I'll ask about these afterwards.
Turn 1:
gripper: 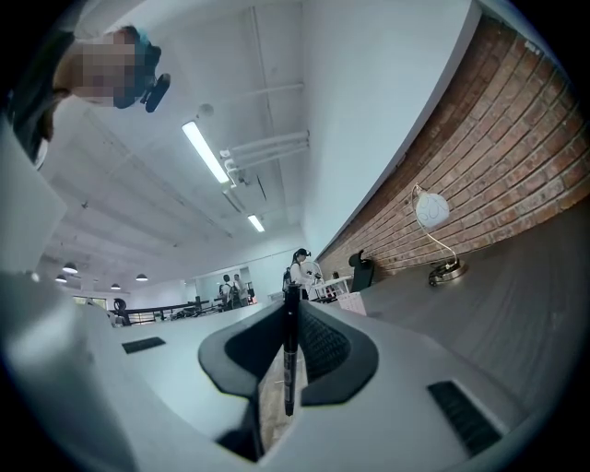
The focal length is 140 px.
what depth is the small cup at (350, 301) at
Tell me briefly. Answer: About 0.46m from the camera.
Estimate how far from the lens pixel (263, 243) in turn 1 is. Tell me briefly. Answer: Roughly 5.54m.
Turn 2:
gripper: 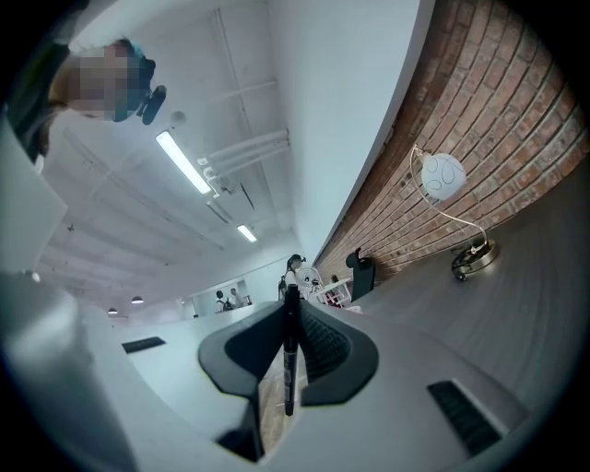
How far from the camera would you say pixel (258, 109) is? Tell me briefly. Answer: 1.52m.
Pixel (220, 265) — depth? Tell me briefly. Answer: Depth: 5.15m.
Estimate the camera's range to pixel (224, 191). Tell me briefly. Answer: 2.23m or so.
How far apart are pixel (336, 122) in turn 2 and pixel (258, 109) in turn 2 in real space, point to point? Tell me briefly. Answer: 1.44m or so.
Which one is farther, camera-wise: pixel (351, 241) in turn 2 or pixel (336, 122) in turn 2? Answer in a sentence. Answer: Pixel (351, 241) in turn 2 is farther.
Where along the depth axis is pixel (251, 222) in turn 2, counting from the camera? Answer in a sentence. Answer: I'd estimate 4.12m.
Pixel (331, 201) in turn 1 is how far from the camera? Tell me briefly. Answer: 1.86m.
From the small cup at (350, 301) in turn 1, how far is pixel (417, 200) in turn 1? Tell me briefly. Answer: ~0.81m
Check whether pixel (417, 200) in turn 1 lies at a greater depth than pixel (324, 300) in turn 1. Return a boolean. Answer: False
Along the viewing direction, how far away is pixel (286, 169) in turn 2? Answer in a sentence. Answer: That's 2.68m.
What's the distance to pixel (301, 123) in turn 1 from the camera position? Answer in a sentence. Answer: It's about 1.86m away.
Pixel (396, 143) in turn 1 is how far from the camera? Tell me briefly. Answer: About 0.61m.
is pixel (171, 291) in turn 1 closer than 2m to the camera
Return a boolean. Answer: False
